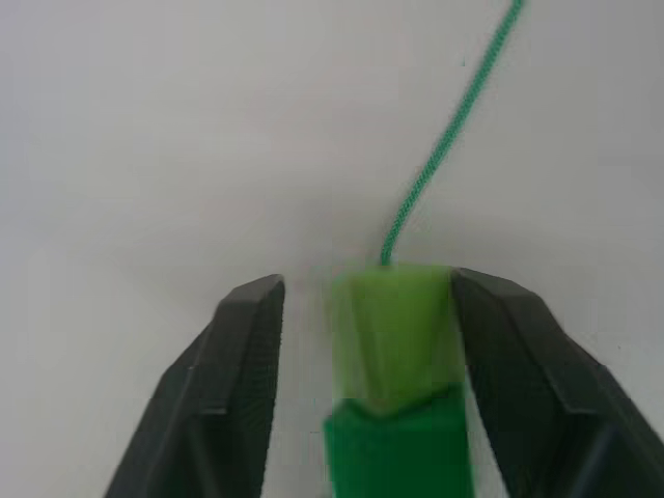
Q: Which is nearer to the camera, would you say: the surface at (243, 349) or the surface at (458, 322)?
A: The surface at (243, 349).
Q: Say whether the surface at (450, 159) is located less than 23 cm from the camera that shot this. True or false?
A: True.
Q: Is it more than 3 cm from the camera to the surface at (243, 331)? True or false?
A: True.
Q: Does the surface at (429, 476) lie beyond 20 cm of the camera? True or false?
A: False.
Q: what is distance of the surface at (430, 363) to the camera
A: 8.9 cm.
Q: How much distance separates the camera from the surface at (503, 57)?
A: 10.6 cm.
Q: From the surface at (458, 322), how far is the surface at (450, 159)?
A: 4.3 cm.
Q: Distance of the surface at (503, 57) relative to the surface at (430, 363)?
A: 8.0 cm.
